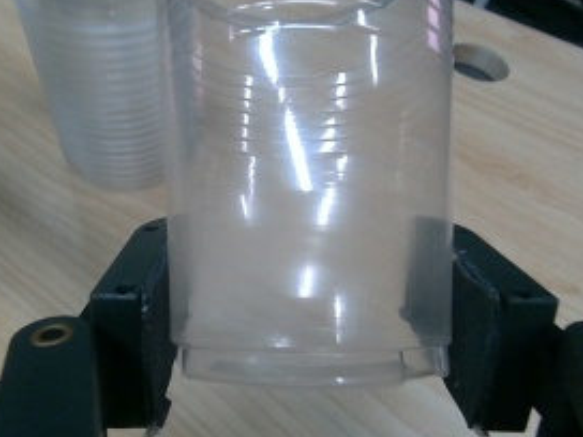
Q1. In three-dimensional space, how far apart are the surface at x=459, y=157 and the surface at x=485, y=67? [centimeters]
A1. 13.5 cm

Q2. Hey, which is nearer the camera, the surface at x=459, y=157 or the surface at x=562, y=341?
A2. The surface at x=562, y=341

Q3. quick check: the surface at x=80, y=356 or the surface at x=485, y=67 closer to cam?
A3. The surface at x=80, y=356

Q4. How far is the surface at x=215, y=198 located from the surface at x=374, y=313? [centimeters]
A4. 3.2 cm

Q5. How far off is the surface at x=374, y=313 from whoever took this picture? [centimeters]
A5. 7.6 cm

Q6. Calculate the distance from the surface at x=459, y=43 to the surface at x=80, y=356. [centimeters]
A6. 39.4 cm

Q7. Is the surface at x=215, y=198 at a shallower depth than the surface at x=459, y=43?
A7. Yes

